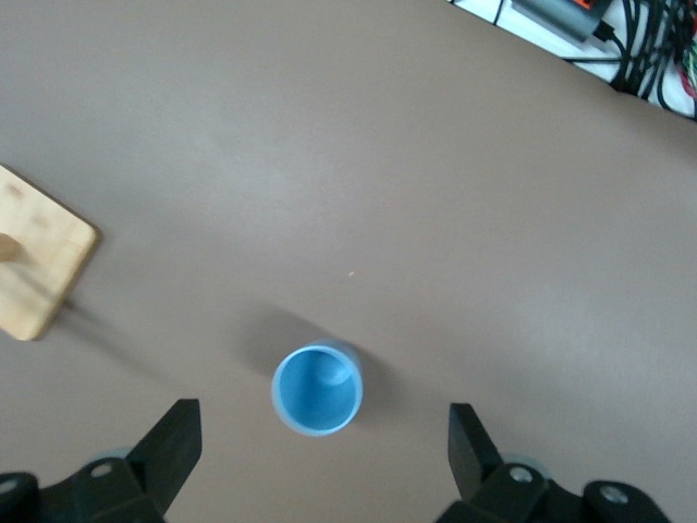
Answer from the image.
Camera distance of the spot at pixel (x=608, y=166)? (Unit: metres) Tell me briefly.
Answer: The spot at pixel (x=608, y=166) sits 0.46 m from the camera.
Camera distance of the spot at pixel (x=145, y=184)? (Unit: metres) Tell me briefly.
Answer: The spot at pixel (x=145, y=184) sits 0.49 m from the camera.
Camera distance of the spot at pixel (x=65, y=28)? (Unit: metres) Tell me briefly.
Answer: The spot at pixel (x=65, y=28) sits 0.49 m from the camera.
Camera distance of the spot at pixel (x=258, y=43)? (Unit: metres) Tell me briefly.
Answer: The spot at pixel (x=258, y=43) sits 0.48 m from the camera.
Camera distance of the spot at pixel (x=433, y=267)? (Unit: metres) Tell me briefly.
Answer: The spot at pixel (x=433, y=267) sits 0.48 m from the camera.
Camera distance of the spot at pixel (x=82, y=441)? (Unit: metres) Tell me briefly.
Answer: The spot at pixel (x=82, y=441) sits 0.50 m from the camera.
